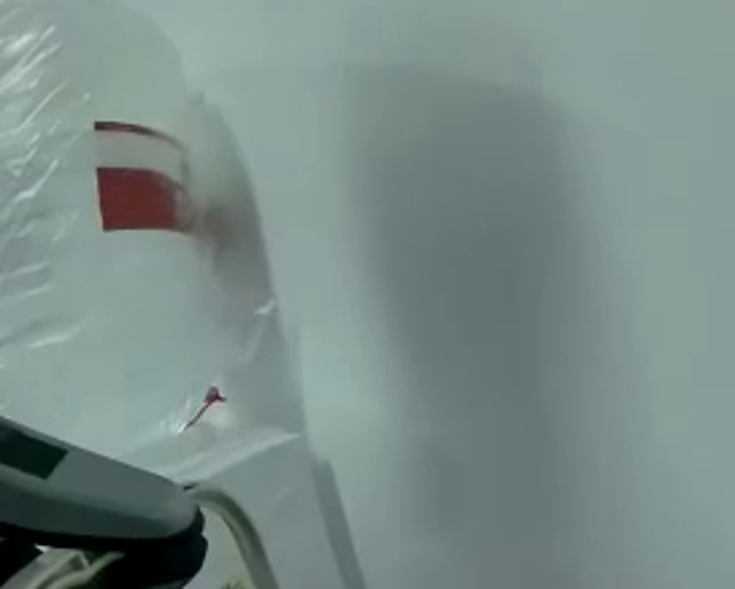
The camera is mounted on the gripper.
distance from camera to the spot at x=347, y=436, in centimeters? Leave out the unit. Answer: 43.6
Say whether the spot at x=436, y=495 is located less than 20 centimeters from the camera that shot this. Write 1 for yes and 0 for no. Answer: 0
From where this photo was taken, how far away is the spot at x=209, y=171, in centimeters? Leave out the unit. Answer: 51.3
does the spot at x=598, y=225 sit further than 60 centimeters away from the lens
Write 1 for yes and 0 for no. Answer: 0
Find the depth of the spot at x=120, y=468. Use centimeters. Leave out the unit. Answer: 13.7
